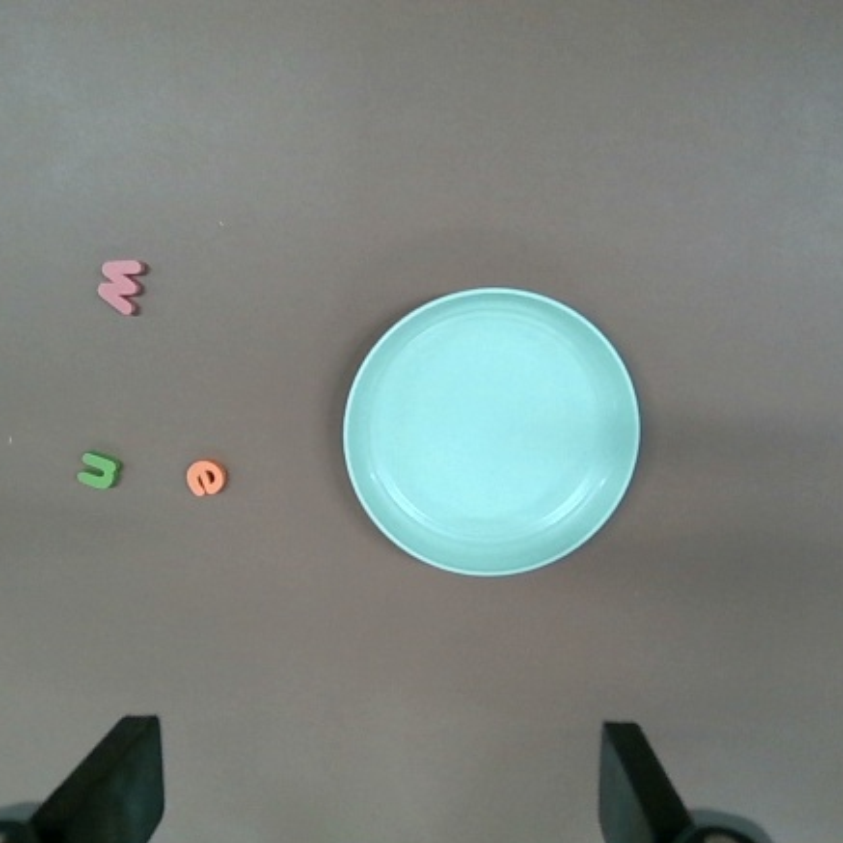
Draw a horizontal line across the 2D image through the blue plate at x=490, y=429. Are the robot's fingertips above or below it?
Below.
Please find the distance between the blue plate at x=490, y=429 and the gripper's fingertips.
Approximately 37.1 centimetres.
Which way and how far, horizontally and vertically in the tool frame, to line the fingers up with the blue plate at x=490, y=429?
5.2 centimetres right / 4.4 centimetres up.
